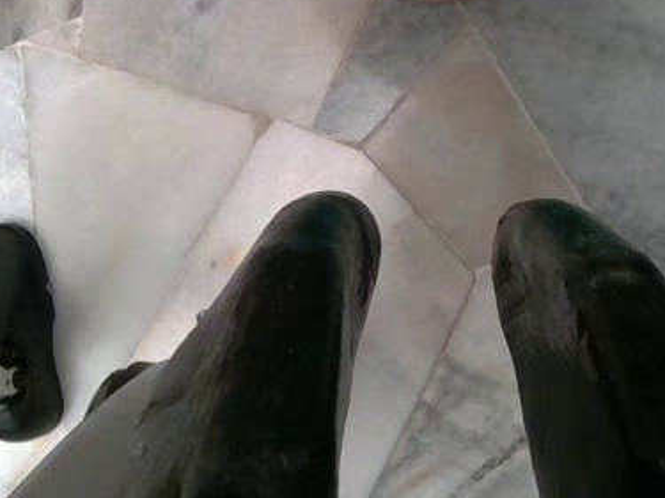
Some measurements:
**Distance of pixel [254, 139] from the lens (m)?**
0.639

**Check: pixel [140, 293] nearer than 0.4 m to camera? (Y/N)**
N

